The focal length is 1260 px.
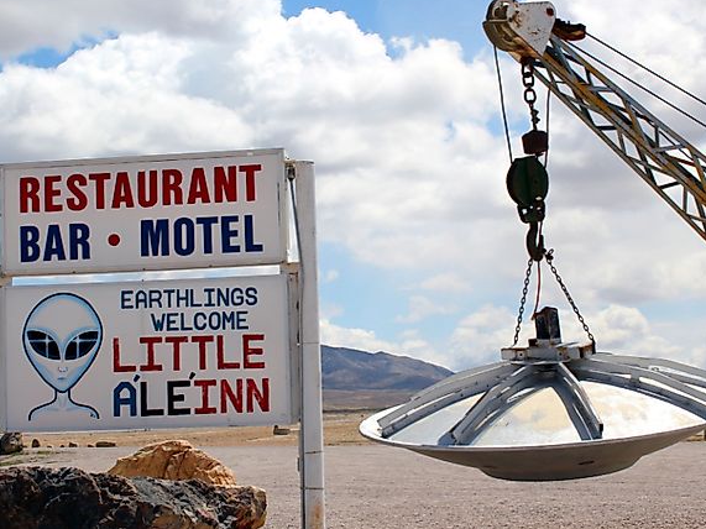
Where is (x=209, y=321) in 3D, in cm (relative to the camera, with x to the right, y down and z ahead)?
(-166, 67, 1455)

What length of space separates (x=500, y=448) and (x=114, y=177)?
21.9 ft

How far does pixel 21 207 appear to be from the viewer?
14961 millimetres

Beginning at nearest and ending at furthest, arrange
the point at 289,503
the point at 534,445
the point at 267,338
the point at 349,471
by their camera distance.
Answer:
1. the point at 534,445
2. the point at 267,338
3. the point at 289,503
4. the point at 349,471

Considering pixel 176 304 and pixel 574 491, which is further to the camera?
pixel 574 491

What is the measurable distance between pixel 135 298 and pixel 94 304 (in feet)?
1.60

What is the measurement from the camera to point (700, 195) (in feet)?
59.8

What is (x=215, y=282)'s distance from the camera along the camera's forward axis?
577 inches

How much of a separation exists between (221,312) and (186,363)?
0.73 metres

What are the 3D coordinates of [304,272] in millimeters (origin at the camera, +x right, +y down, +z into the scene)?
(-558, 93, 14566)

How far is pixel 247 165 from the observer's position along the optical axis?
14.8 metres

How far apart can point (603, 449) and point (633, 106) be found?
8.40 m

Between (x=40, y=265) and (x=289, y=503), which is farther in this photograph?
(x=289, y=503)

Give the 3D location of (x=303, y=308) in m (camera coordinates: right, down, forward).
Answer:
(-0.57, 0.51, 14.50)

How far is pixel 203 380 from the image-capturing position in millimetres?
14483

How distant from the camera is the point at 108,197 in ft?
49.0

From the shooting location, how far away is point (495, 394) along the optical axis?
1155cm

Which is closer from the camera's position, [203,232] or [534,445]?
[534,445]

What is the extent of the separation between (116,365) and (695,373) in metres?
6.48

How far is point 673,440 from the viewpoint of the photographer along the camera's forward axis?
35.5 ft

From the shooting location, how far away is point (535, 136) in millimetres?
13600

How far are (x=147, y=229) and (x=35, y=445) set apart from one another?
41.1m

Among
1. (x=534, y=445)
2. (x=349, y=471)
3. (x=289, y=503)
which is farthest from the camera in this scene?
(x=349, y=471)
